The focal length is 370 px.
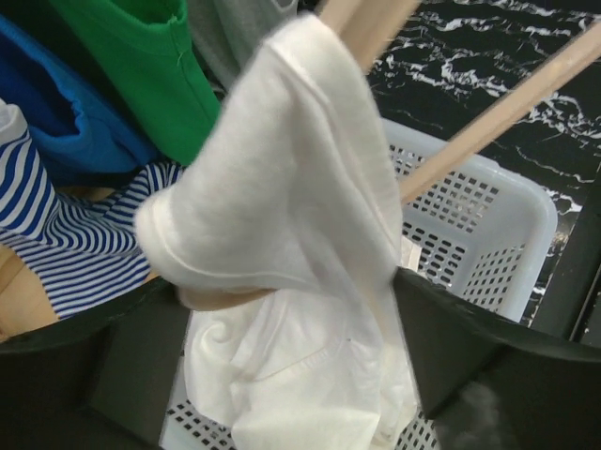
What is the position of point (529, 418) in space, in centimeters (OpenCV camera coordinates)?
(3.9, 3.3, 6.2)

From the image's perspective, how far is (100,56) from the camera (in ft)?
0.758

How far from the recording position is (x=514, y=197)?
0.321m

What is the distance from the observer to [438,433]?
9.8 cm

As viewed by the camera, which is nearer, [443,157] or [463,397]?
[463,397]

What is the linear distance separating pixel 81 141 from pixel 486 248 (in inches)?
14.43

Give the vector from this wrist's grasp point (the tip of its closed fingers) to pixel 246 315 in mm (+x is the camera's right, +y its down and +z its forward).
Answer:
(-47, 58, 174)

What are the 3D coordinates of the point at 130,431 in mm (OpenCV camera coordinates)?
(-40, 47, 83)

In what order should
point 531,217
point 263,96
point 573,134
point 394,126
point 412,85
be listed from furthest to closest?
point 412,85 > point 573,134 > point 394,126 > point 531,217 > point 263,96

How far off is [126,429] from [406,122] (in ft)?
1.538

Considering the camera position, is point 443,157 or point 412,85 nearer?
point 443,157

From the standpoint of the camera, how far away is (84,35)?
216 millimetres

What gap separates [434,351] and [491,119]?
0.088m

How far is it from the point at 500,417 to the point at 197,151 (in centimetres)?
32.3

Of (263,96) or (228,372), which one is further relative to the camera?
(228,372)

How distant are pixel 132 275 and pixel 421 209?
33.3cm

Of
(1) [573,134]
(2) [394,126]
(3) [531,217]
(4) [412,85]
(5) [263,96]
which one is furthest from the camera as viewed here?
(4) [412,85]

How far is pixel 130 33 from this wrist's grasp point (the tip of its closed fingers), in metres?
0.170

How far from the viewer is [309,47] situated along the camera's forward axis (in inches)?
2.74

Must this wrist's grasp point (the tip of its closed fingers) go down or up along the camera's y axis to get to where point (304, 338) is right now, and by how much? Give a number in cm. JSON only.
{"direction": "down", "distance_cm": 6.9}

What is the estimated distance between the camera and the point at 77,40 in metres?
0.234

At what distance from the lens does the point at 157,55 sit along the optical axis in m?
0.221

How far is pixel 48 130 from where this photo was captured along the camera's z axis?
0.704 feet

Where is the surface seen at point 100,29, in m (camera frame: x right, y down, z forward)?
(-0.115, -0.114, 0.207)

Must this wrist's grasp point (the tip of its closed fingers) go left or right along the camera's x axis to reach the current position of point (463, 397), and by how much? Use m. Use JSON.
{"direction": "right", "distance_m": 0.039}

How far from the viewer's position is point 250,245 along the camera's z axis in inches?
4.10

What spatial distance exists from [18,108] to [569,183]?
0.502 m
